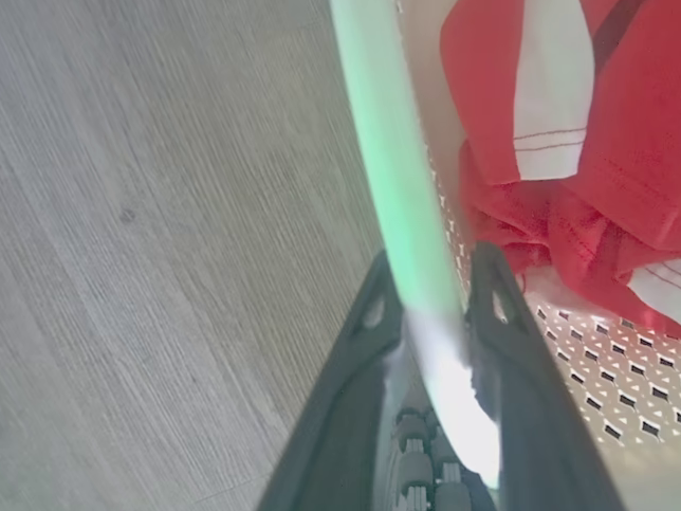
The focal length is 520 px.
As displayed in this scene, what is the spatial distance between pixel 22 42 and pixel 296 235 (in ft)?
0.704

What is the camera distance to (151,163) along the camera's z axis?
0.380m

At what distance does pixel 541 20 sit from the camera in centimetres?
14.0

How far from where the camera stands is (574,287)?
17.3cm

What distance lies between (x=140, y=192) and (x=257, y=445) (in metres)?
0.210

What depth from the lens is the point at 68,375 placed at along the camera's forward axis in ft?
1.405

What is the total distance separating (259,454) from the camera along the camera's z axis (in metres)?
0.440

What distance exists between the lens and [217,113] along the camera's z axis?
0.368m

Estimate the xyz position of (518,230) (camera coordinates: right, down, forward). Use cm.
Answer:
(6.1, -0.8, 17.3)

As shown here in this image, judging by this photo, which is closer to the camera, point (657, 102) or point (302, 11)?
point (657, 102)

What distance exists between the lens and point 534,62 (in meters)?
0.143

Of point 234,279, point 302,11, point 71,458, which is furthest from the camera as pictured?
point 71,458

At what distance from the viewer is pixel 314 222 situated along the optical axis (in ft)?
1.267

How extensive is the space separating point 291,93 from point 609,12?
0.250 meters

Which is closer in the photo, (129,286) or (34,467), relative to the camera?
(129,286)

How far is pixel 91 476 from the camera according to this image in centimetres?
45.3

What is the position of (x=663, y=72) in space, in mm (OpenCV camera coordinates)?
(98, -55, 138)

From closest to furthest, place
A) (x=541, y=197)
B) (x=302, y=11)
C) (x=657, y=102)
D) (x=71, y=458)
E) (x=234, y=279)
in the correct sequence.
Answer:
(x=657, y=102), (x=541, y=197), (x=302, y=11), (x=234, y=279), (x=71, y=458)

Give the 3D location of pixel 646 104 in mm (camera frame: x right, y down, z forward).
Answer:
(94, -46, 142)

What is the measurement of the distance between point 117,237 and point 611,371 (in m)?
0.335

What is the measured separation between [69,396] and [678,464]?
410 millimetres

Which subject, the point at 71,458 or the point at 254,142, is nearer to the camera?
the point at 254,142

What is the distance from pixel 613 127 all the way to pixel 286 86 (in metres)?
0.255
